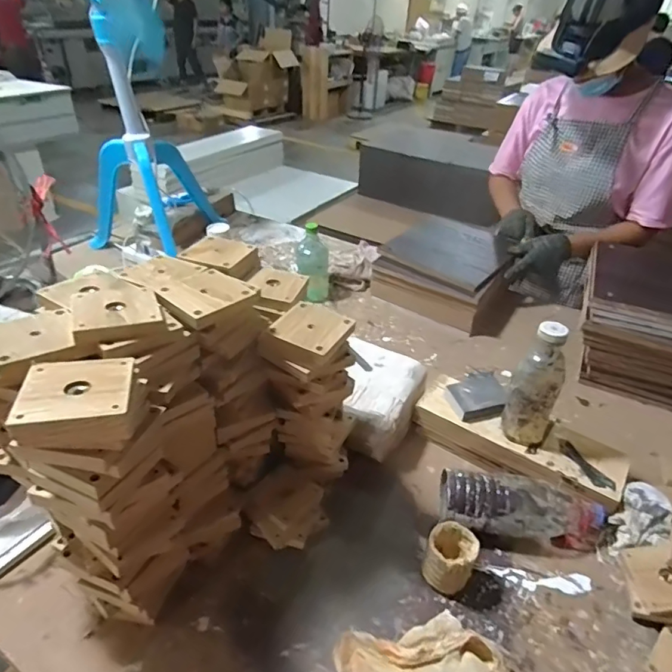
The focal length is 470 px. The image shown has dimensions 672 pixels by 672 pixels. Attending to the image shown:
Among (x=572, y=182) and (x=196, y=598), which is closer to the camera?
(x=196, y=598)

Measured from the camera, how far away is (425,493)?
0.778m

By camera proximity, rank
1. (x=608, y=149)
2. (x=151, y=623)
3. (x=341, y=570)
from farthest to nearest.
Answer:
(x=608, y=149) → (x=341, y=570) → (x=151, y=623)

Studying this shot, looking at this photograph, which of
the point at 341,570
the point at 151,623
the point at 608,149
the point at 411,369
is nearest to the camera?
the point at 151,623

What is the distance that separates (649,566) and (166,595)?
0.656m

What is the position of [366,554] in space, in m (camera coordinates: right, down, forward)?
(0.045, 0.321, 0.696)

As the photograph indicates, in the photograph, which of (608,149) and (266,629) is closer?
(266,629)

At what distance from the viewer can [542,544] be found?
71.2 centimetres

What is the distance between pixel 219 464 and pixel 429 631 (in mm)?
335

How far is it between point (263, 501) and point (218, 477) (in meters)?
0.086

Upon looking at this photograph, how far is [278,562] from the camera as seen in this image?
0.674 metres

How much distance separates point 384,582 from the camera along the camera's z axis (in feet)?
2.176

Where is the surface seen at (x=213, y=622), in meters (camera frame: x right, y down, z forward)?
(-0.155, 0.362, 0.598)

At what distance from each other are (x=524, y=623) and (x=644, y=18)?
1163mm

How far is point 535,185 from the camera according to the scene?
1.309 meters

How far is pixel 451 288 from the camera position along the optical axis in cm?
113.8

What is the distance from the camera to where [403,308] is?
122.6 cm

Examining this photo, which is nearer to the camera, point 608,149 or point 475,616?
point 475,616

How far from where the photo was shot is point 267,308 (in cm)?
60.8

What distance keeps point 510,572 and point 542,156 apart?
1052mm

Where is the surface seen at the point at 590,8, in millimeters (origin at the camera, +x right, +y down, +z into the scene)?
(518, -667, 963)

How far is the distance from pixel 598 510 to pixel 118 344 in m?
0.700

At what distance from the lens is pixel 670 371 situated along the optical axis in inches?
37.61
